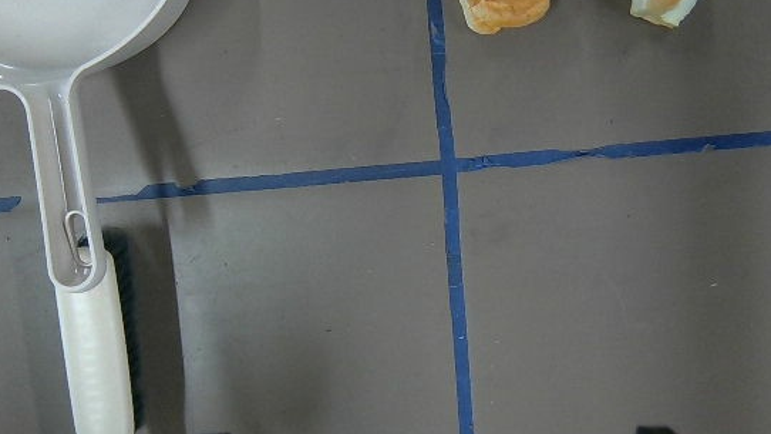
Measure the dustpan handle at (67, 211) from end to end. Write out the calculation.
Actual span: about 12.6 cm
Endpoints: (45, 84), (81, 290)
Span in the image = sqrt((81 - 45)^2 + (290 - 84)^2) = 209 px
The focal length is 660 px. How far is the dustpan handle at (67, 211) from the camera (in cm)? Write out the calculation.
Distance = focal length * actual span / span in the image = 660 * 12.6 / 209 = 39.8 cm
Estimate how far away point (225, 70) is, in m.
0.45
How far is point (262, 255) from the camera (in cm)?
46.6
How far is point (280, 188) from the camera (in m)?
0.46
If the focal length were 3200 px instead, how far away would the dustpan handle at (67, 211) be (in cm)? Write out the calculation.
Distance = focal length * actual span / span in the image = 3200 * 12.6 / 209 = 192.9 cm
